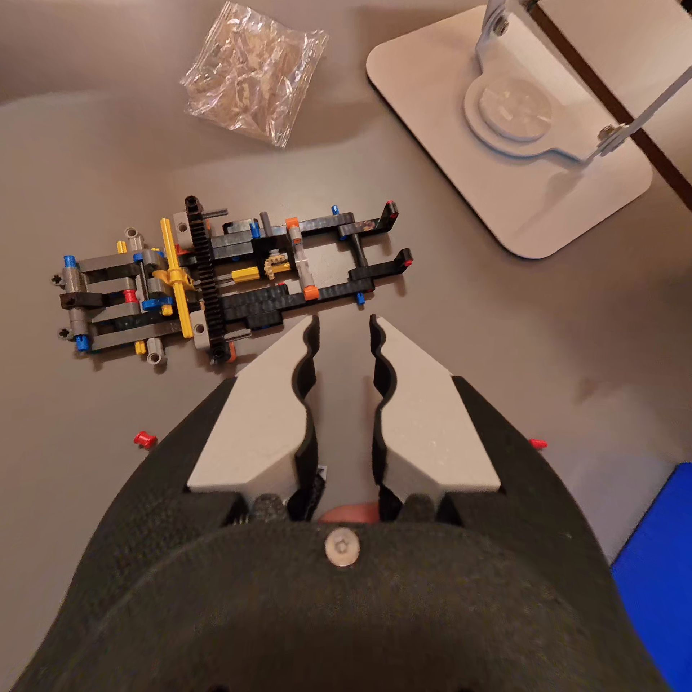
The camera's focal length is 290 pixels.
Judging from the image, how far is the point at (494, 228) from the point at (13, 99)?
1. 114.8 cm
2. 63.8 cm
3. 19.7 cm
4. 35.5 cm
4
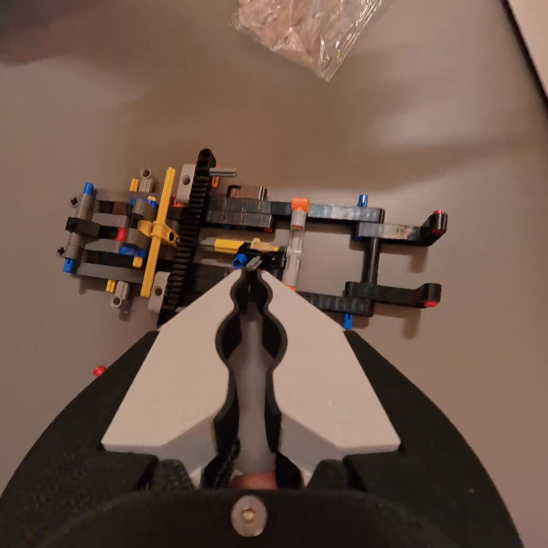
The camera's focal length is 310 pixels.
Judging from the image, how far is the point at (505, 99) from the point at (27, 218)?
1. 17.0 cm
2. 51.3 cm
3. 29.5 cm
3
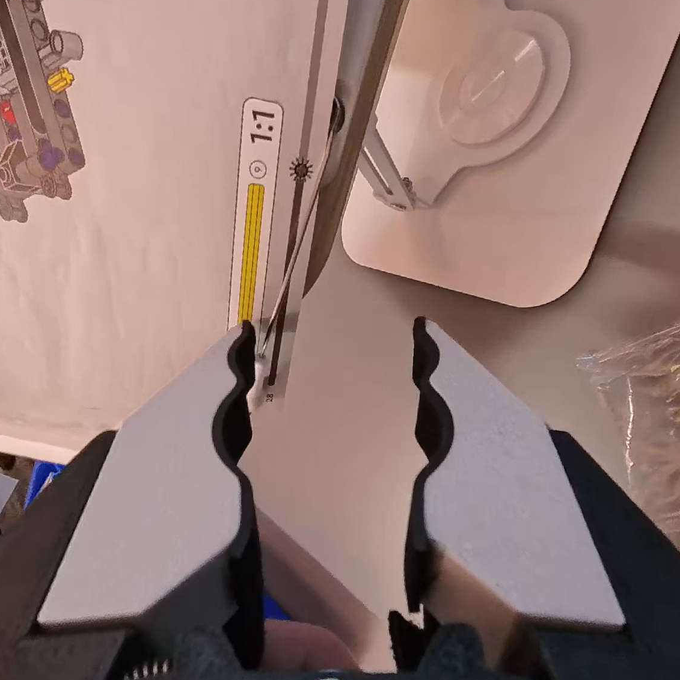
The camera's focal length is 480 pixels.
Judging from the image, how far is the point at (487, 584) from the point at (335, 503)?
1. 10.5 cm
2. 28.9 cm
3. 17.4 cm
2
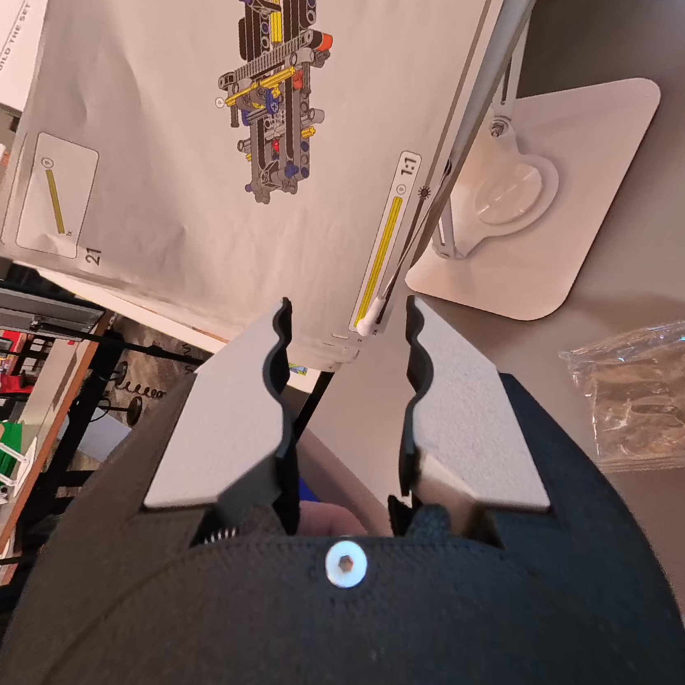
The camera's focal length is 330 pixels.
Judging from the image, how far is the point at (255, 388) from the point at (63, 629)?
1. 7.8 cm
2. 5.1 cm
2
